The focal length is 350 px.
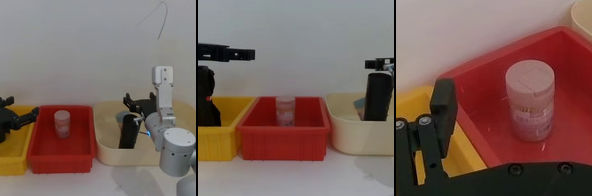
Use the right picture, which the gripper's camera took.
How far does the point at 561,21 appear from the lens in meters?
0.471

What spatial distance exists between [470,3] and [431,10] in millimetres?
44

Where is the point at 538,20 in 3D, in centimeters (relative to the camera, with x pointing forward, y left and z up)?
(44.5, -5.8, 10.2)

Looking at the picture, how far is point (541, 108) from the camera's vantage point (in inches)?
14.16

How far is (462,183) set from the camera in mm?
114

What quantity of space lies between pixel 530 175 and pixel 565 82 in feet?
1.178

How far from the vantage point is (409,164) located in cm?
13.5

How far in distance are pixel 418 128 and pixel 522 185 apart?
5.7 centimetres

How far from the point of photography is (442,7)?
35.7 cm

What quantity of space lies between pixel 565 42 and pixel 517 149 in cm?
14.8

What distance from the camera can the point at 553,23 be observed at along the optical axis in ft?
1.525

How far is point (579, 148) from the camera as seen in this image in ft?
1.279

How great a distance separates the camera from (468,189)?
0.367 feet

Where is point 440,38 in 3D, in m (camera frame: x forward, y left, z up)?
(0.377, 0.058, 0.064)

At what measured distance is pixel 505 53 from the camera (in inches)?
16.20

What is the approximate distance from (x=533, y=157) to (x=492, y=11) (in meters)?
0.170

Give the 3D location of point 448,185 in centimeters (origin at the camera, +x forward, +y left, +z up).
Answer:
(11.4, 1.4, -2.7)

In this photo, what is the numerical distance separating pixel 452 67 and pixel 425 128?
26.6 cm
